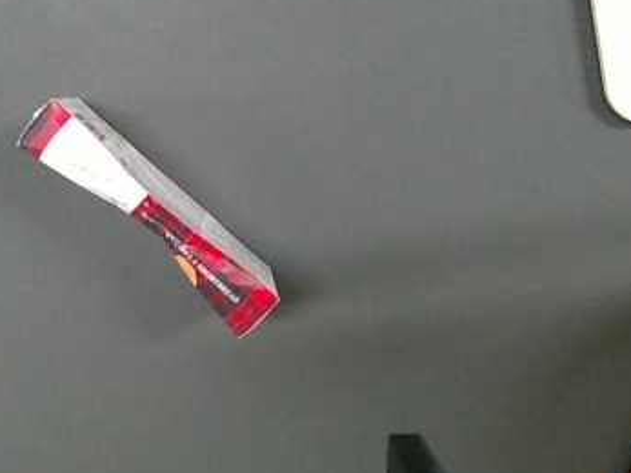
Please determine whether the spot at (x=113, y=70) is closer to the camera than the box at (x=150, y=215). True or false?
false
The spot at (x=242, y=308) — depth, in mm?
509 mm from the camera.
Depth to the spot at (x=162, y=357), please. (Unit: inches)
It's about 23.9 in away.
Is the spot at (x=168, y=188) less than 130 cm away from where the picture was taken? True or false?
true
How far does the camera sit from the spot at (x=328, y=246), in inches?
Roughly 23.7 in.
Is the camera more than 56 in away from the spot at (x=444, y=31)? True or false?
false
